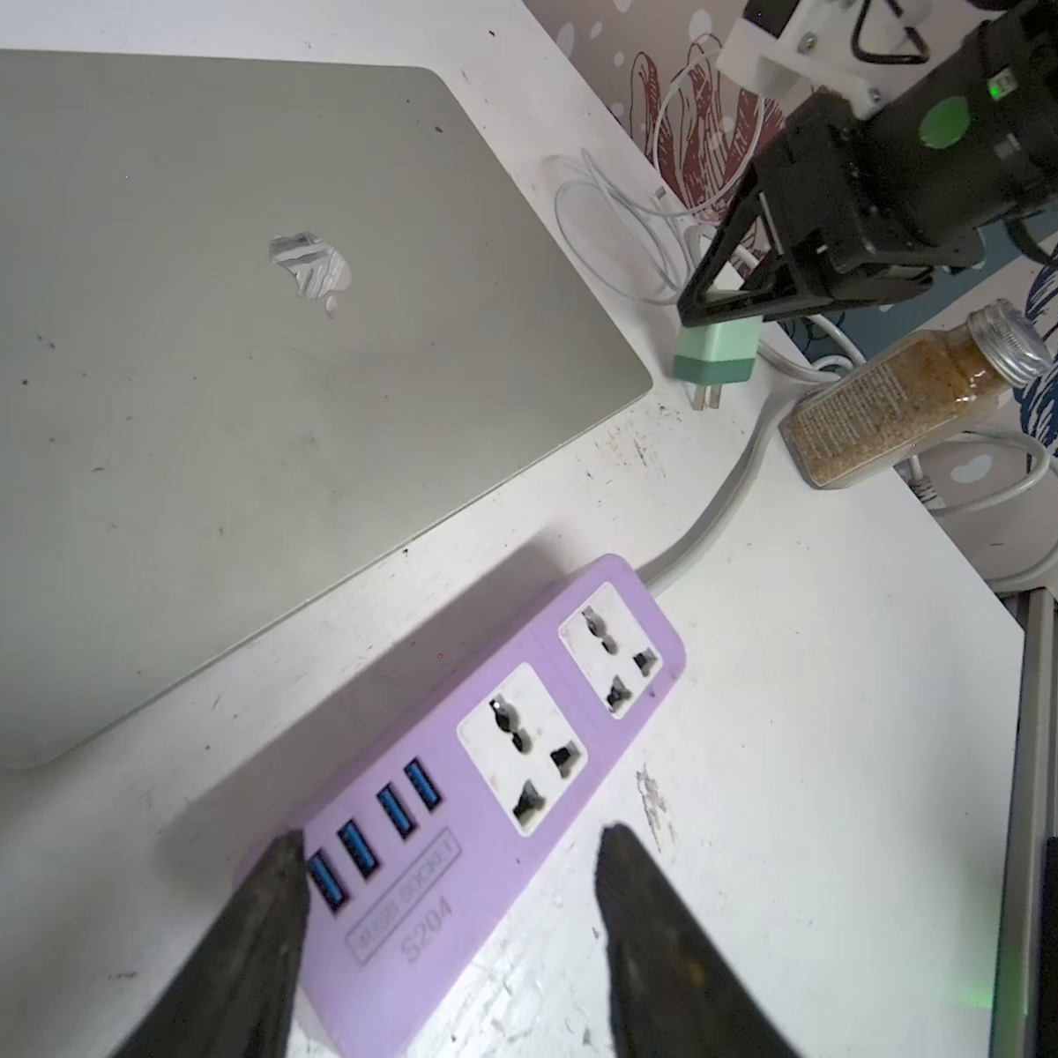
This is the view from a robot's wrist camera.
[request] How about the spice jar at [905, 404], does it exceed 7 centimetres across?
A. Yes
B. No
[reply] B
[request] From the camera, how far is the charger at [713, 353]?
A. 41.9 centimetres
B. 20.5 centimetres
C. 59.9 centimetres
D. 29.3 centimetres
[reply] D
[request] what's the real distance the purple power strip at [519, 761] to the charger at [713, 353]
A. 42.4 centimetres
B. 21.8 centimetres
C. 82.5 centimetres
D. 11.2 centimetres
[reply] B
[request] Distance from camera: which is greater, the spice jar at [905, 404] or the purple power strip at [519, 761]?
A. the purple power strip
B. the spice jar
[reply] B
